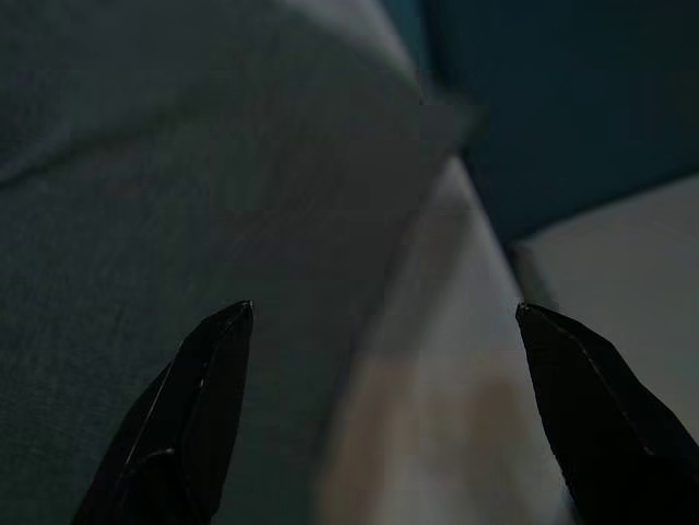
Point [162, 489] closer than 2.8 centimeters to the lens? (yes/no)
No.
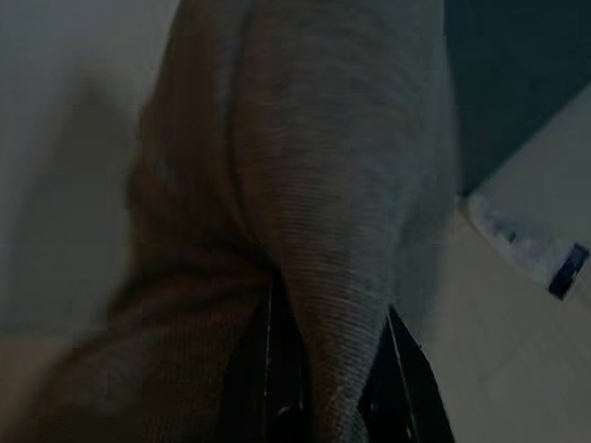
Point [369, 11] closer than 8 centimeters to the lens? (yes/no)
No.
